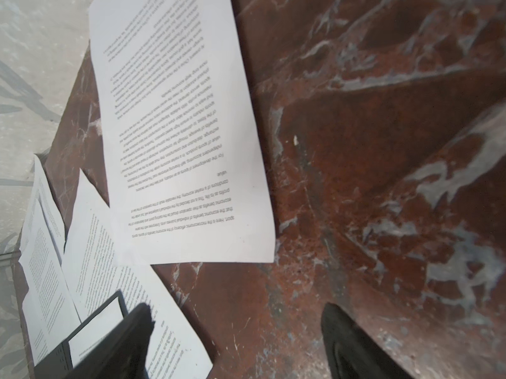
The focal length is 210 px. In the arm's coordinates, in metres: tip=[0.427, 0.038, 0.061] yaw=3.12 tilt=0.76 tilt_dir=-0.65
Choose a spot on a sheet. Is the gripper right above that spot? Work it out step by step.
Sheet: at (190, 204)
Where the gripper would land: (282, 271)
Error right in the picture ≈ -0.085 m
Error up in the picture ≈ 0.035 m
Picture right, in the arm's axes = (cos(yaw), sin(yaw)) = (cos(3.12), sin(3.12)) = (-1.000, 0.022)
Picture up, in the arm's axes = (-sin(yaw), cos(yaw)) = (-0.022, -1.000)
Move = error right · picture right + error up · picture up = -0.085 · (-1.000, 0.022) + 0.035 · (-0.022, -1.000) = (0.084, -0.037) m
Target = tip + move = (0.427, 0.038) + (0.084, -0.037) = (0.511, 0.001) m
Distance to move = √(0.084² + (-0.037)²) = 0.092 m
Lined up (within 0.02 m)? 0.092 ≥ 0.02, so no
